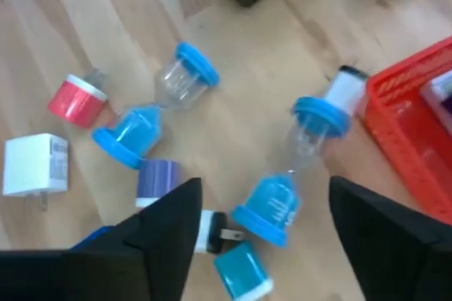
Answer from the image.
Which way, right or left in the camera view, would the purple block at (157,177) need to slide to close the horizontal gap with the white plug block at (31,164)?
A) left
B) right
A) left
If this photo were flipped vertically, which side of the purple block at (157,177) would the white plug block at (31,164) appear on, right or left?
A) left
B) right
A) left
